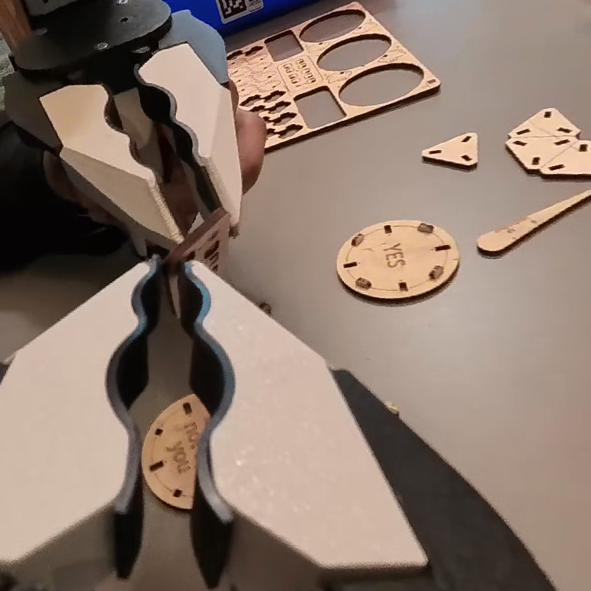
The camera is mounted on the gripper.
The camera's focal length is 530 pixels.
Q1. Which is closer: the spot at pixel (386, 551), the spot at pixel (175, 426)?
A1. The spot at pixel (386, 551).

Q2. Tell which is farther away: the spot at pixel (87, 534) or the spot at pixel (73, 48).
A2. The spot at pixel (73, 48) is further away.

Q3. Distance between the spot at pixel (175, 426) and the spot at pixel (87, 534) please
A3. About 6.5 inches apart.

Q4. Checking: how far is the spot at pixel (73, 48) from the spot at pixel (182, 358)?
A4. Around 5.8 inches, point to point.

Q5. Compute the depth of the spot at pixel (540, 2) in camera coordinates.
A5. Approximately 16.4 inches.

